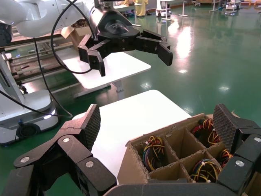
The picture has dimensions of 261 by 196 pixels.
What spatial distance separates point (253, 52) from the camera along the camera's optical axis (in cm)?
342.6

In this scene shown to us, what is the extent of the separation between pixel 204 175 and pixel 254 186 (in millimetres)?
144

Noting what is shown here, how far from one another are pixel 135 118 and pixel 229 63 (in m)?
2.87

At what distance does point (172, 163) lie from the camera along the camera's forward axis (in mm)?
416

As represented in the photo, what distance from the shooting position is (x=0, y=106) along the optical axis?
197.1 cm

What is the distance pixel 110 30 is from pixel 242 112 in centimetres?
221.1

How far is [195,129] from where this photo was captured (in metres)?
0.53

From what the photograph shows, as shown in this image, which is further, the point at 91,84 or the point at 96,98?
the point at 96,98

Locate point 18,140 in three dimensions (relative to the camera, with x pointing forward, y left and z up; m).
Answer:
(2.058, 1.233, -0.478)

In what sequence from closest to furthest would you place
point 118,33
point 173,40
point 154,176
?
point 118,33
point 154,176
point 173,40

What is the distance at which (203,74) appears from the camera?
289.5cm

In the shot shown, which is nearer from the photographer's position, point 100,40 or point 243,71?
point 100,40

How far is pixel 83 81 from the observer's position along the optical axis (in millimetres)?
1480

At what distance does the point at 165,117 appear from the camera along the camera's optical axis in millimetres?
1012

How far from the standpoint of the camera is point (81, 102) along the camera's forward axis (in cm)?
249.2

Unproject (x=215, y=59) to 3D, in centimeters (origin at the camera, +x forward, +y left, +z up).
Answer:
(331.2, -164.1, 73.7)

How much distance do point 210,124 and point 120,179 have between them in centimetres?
30.2
